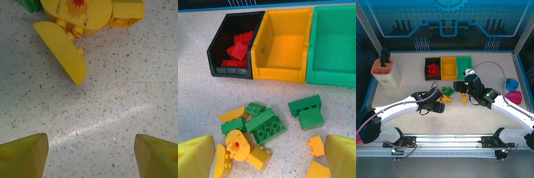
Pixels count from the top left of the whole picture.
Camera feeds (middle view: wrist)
the green bin at (337, 76) horizontal side vs hand - Right
hand lateral shift for the yellow bin at (278, 74) - 0.022 meters right
the black bin at (231, 72) lateral offset from jaws - 0.092 meters left
gripper advance to level with the green bin at (337, 76) - 0.203 meters
the black bin at (231, 72) along-axis distance ahead of gripper - 0.284 meters
